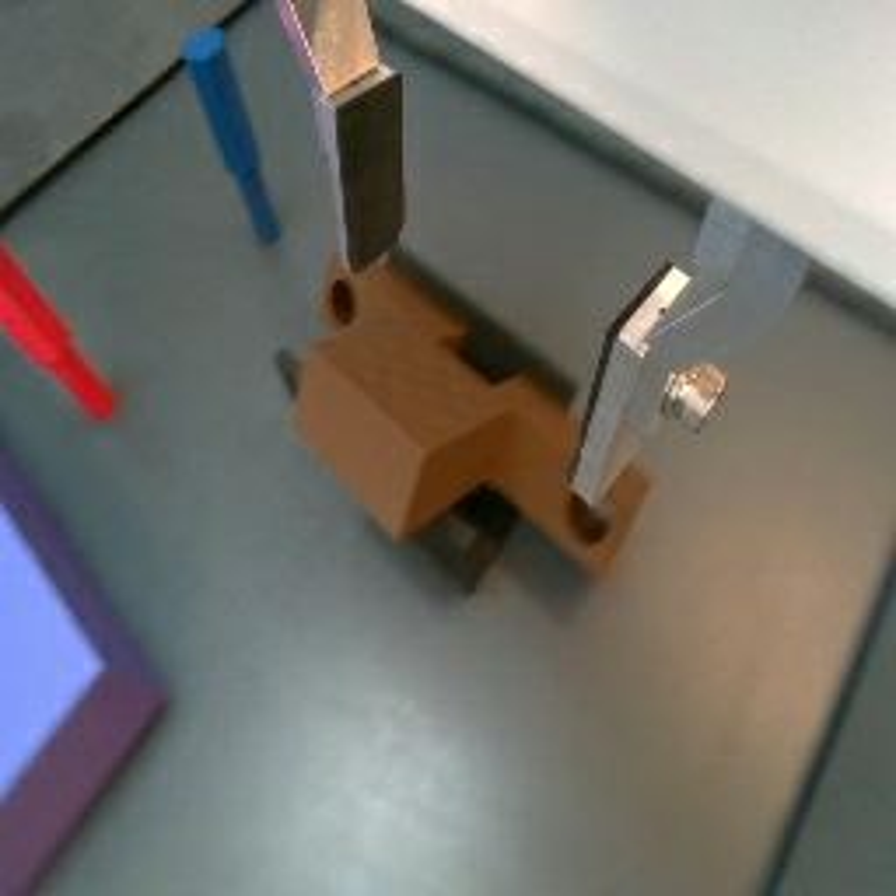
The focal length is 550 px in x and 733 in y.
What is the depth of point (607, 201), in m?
0.353
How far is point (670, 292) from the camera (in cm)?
10.6
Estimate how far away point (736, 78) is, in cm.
6.0
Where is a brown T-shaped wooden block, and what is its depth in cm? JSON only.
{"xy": [390, 404], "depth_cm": 20.1}
